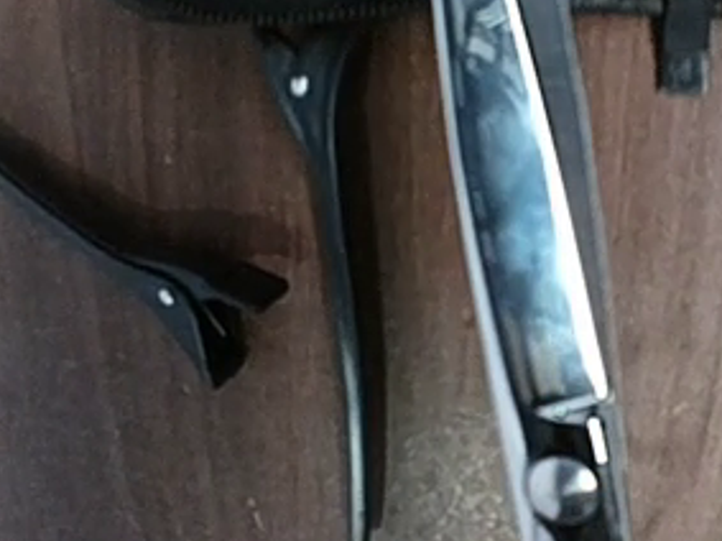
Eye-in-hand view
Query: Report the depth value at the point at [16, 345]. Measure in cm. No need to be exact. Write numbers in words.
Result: Twenty centimetres.
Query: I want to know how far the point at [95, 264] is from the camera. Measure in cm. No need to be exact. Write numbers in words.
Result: Seventeen centimetres.
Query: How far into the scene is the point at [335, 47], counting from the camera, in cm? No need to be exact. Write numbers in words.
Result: Sixteen centimetres.
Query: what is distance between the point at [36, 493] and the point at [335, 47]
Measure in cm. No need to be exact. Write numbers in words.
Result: Fourteen centimetres.
